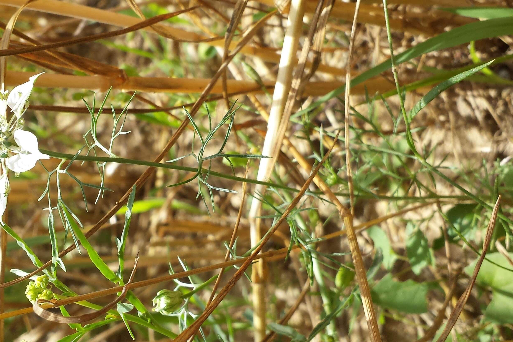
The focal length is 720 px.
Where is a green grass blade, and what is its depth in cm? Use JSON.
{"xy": [443, 88], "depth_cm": 18.0}
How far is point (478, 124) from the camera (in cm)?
28.5
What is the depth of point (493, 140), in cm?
28.0
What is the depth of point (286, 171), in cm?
26.3
